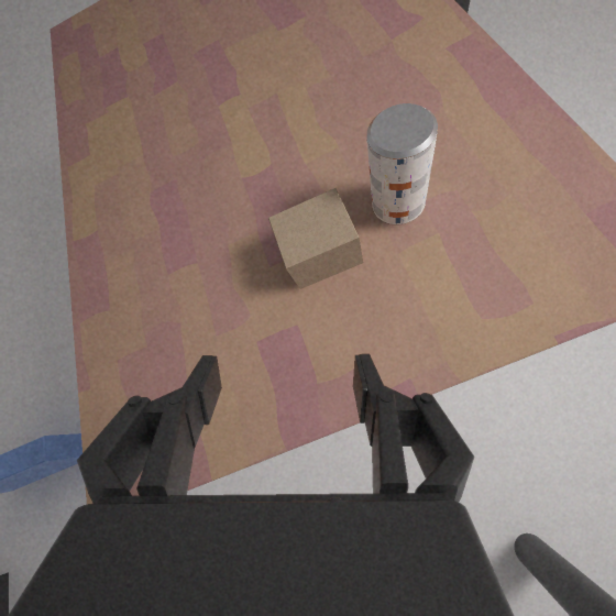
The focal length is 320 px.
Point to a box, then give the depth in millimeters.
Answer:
[317,239], 359 millimeters

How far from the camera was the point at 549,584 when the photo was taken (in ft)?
2.485

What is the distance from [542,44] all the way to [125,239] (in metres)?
2.021

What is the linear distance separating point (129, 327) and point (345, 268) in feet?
1.035

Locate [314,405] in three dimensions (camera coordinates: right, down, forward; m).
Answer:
(0.007, 0.110, 0.368)

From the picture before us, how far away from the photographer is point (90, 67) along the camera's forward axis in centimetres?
69.5

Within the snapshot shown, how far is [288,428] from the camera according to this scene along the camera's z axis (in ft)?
1.202

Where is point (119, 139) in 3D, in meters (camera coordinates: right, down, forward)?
(-0.347, -0.310, 0.597)

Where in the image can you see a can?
(400, 161)

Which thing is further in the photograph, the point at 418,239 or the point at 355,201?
the point at 355,201

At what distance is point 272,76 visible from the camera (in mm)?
554

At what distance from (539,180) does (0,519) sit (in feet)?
7.096

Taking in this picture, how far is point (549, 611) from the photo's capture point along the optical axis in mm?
911

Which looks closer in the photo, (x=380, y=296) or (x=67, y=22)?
(x=380, y=296)

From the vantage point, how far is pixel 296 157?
486 millimetres

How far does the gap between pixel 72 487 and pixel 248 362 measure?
1.493 metres

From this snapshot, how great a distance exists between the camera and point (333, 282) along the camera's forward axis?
0.409m

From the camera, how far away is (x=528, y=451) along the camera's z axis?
1036 mm
